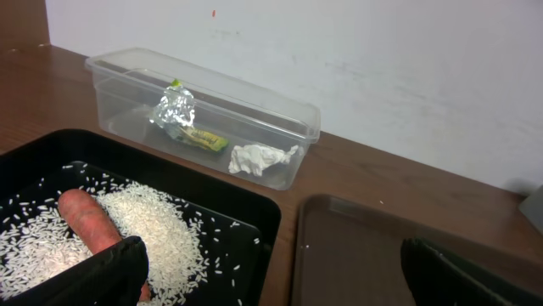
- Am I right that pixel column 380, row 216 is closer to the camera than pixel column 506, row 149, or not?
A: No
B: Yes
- B
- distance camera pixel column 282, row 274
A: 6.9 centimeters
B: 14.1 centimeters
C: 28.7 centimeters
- C
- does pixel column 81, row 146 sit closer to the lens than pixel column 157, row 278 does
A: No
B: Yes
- A
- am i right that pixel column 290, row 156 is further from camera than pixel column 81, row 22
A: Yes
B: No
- B
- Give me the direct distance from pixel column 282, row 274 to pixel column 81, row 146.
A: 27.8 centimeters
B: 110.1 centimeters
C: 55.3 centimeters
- A
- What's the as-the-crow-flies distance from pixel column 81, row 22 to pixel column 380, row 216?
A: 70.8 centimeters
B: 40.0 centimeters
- A
